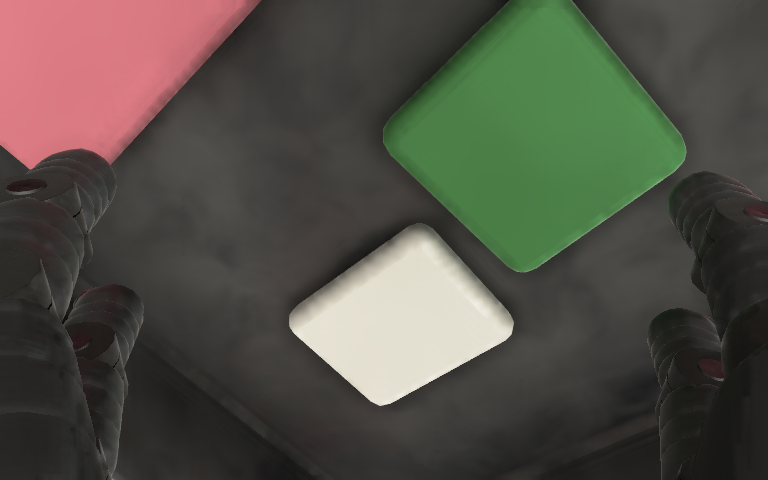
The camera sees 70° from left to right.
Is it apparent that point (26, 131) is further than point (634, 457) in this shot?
No

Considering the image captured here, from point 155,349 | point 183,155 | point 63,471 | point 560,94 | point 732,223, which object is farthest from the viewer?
point 155,349

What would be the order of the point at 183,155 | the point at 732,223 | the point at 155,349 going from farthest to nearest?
1. the point at 155,349
2. the point at 183,155
3. the point at 732,223

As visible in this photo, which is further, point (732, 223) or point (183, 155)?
point (183, 155)

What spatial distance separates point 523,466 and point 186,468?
0.16 metres

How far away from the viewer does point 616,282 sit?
211mm

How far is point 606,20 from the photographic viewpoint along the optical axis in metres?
0.17

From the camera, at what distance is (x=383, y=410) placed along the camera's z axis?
0.26 meters

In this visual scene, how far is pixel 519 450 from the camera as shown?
0.26 m

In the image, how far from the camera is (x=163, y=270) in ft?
0.76

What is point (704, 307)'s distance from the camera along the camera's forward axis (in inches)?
8.36

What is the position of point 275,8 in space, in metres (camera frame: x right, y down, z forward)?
(-0.034, -0.073, 0.174)

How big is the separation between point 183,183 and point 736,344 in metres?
0.19

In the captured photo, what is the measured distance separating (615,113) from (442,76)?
0.171 feet

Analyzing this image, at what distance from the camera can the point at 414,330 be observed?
214 millimetres

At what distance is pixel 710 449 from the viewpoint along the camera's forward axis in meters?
0.06

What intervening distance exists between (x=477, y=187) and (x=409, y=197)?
0.03 m

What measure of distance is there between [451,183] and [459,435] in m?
0.14

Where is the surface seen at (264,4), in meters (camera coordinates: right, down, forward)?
(-0.038, -0.074, 0.173)

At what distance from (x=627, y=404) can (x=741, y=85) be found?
0.459ft

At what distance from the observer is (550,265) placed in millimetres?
210

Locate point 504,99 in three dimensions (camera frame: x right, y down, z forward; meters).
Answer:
(0.036, -0.042, 0.163)

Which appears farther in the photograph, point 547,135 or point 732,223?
point 547,135
